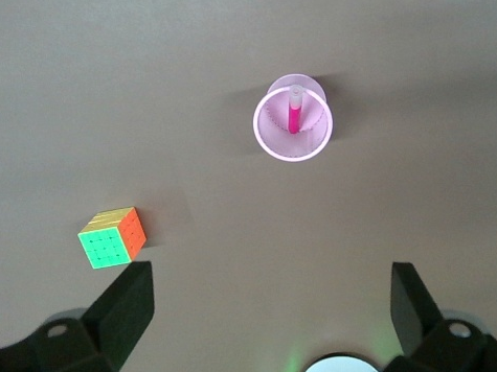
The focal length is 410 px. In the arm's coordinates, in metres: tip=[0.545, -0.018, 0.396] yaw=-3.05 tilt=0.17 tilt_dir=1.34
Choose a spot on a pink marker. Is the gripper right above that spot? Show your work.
Pink marker: pixel (296, 90)
Where the gripper would land: (305, 108)
Error right in the picture: about -0.006 m
Error up in the picture: about 0.039 m
Picture right, in the arm's axes = (cos(yaw), sin(yaw)) = (cos(-3.05), sin(-3.05)) = (-0.996, -0.091)
Picture up, in the arm's axes = (-sin(yaw), cos(yaw)) = (0.091, -0.996)
Move = error right * picture right + error up * picture up = -0.006 * (-0.996, -0.091) + 0.039 * (0.091, -0.996) = (0.010, -0.038) m
Target = tip + move = (0.545, -0.018) + (0.010, -0.038) = (0.555, -0.056) m
Distance to move = sqrt(0.010^2 + (-0.038)^2) = 0.039 m
Lined up (within 0.02 m)? 0.039 >= 0.02, so no
